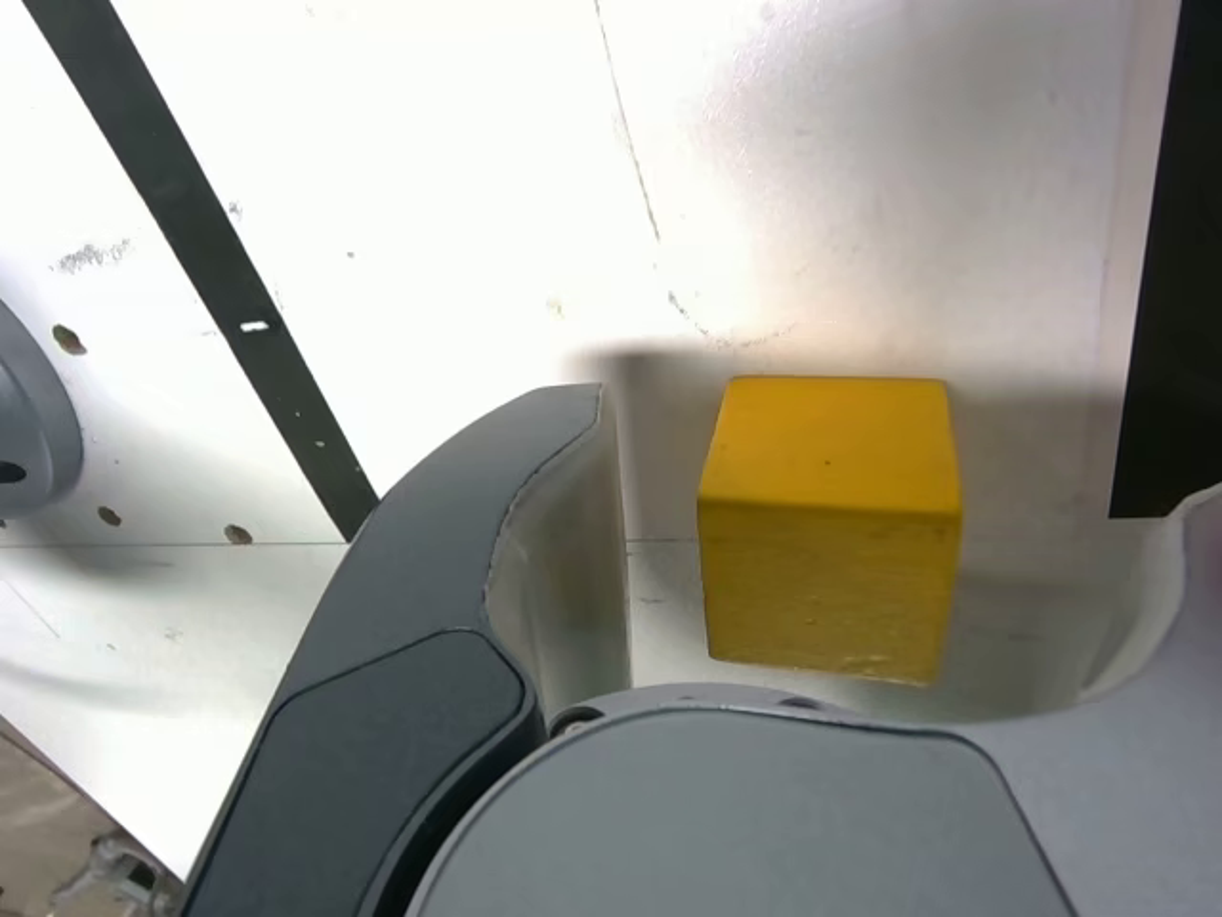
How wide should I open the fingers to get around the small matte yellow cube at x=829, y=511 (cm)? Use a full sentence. Width-wise, the small matte yellow cube at x=829, y=511 comes in at 4 cm.
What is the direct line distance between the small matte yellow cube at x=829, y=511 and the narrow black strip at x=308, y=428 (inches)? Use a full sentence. The 3D distance between the small matte yellow cube at x=829, y=511 and the narrow black strip at x=308, y=428 comes to 5 in.
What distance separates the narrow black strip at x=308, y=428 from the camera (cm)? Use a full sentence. Relative to the camera, the narrow black strip at x=308, y=428 sits at a depth of 19 cm.
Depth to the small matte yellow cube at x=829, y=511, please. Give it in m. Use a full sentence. Seen from the camera, the small matte yellow cube at x=829, y=511 lies at a depth of 0.12 m.
